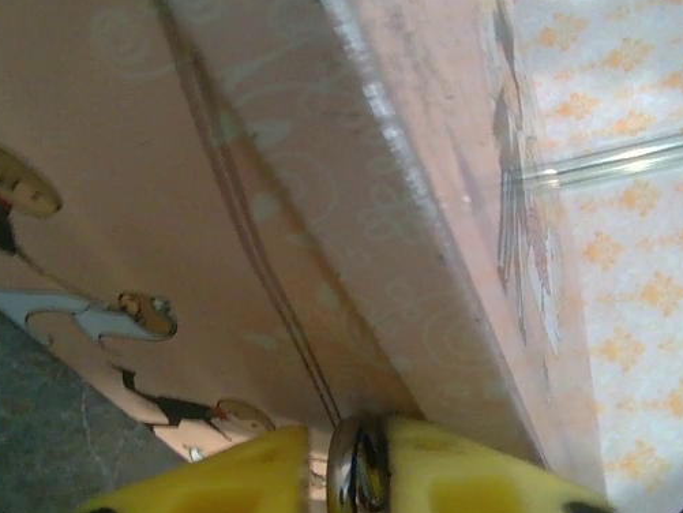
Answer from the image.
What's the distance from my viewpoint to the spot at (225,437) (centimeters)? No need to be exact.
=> around 12 centimeters
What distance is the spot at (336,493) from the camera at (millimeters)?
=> around 84 millimeters
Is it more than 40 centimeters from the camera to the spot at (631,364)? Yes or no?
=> yes
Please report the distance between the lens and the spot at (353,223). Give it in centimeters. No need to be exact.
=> around 7 centimeters
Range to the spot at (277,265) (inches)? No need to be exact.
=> around 3 inches
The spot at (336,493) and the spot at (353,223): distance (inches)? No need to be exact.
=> around 2 inches
